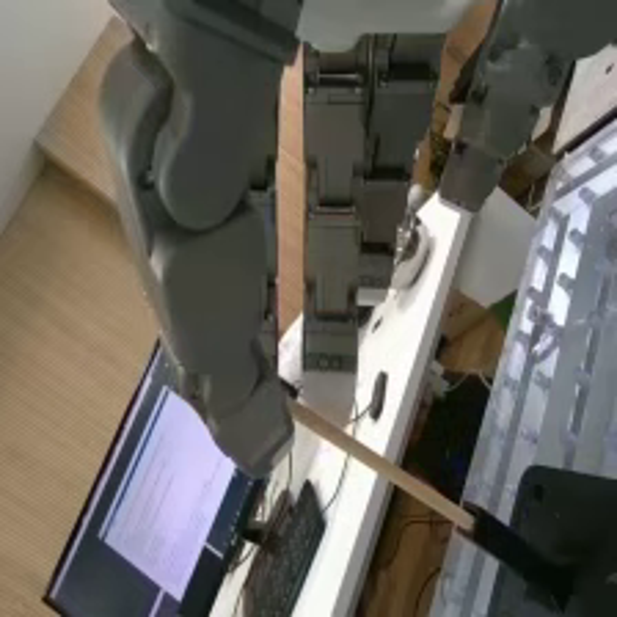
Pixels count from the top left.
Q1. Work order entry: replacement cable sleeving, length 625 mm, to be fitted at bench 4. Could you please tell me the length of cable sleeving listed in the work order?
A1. 625 mm

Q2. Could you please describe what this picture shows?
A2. A dark gray robotic hand is seen up close near a thin wooden stick with a black end, with a white desk holding a keyboard, a mouse and a lit monitor in the background.

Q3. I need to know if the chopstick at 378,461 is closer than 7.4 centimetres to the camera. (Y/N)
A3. N

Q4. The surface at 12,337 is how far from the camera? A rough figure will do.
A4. 233 centimetres

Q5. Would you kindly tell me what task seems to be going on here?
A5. The robotic hand seems to be holding or reaching for a tool with a wooden handle.

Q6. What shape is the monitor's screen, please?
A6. The screen is rectangular.

